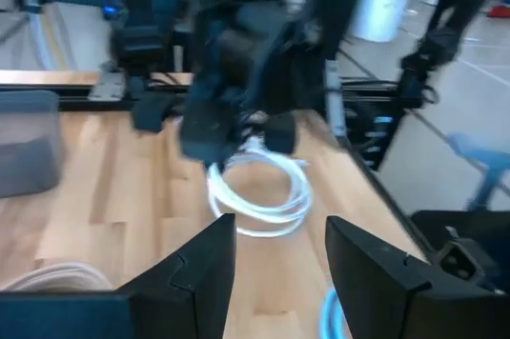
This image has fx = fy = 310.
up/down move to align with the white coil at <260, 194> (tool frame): 0.12 m down
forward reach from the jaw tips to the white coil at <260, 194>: 0.31 m
